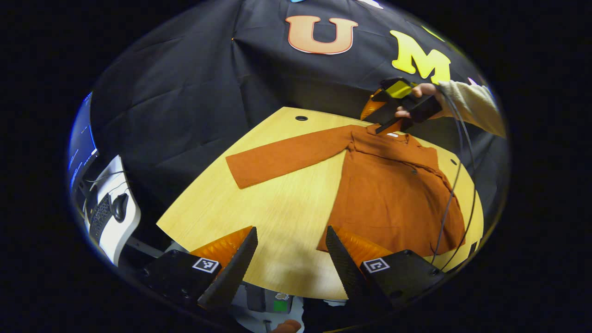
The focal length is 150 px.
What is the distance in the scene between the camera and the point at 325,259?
19.0 cm

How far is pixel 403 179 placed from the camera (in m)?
0.325

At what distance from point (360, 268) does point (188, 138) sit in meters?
0.796

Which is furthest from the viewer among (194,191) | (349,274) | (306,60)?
(306,60)

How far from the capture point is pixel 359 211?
10.24 inches

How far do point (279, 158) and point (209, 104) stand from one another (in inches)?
19.83

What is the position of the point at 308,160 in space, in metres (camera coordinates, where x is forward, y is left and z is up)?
(0.375, -0.037, 0.028)

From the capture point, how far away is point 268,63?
1.650 ft

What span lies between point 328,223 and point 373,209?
104 mm

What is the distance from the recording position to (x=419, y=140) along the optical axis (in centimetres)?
53.5

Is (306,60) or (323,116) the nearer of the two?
(306,60)

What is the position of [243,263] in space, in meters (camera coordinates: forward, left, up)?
(0.090, 0.040, -0.085)

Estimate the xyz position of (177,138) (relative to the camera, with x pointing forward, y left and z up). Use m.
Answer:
(0.534, 0.559, 0.172)

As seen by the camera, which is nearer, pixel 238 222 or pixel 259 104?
pixel 238 222

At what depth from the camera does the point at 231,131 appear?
71.9 cm

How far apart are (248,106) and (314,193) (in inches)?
25.41

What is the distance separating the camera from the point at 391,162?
382 mm

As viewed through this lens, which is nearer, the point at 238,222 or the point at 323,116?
the point at 238,222

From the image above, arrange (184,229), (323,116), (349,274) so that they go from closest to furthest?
(349,274), (184,229), (323,116)

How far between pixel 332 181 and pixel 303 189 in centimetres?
7.4

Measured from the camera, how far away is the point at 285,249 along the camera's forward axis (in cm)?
20.3

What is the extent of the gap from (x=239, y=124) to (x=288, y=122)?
32.3cm

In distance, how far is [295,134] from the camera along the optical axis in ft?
1.580
